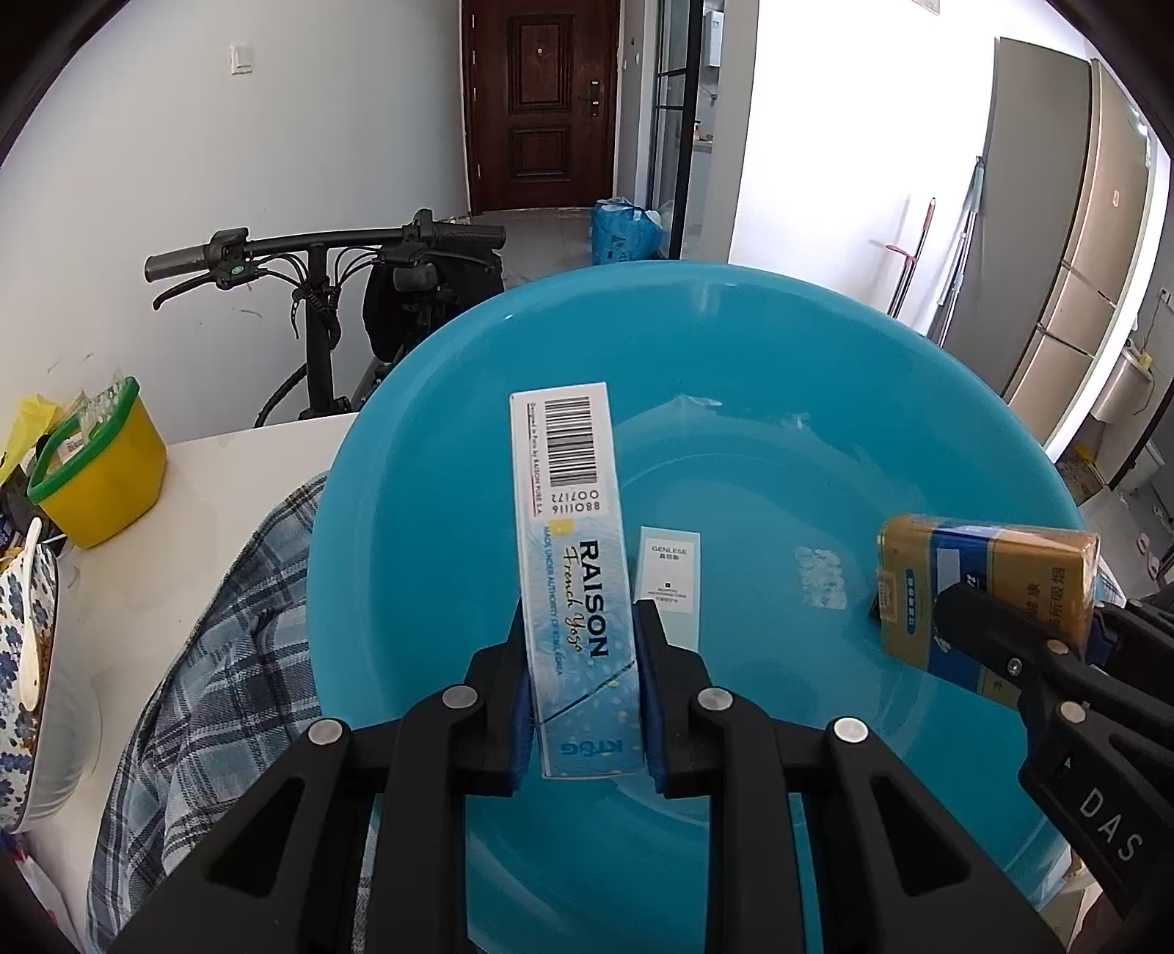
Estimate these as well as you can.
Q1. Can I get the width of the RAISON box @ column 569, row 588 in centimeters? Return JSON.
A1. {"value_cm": 2}

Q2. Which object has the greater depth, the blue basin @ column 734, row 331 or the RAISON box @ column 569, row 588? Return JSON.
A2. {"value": "blue basin"}

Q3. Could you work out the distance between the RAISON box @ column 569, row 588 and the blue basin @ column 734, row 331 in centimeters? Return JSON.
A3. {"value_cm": 21}

